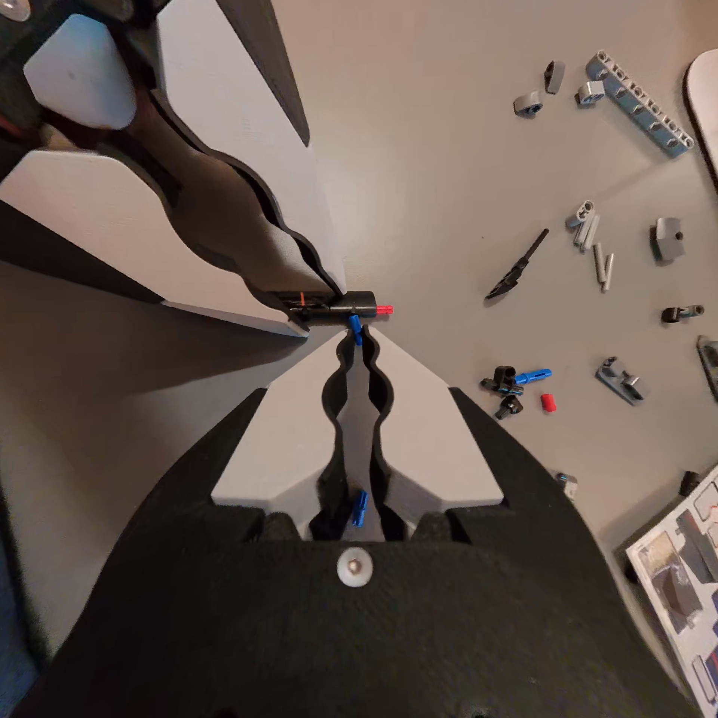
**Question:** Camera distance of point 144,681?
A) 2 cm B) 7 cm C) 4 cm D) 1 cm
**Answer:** C

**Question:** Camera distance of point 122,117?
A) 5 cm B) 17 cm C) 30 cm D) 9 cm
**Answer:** D

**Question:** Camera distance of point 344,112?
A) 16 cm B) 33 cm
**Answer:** A

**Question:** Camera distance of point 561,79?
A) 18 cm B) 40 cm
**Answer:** A

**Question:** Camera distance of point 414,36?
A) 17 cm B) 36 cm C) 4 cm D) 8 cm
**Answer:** A

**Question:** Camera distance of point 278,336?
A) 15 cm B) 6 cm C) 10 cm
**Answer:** A

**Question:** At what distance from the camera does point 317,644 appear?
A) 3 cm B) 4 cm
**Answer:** B

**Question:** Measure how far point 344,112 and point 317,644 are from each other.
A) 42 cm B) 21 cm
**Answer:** B

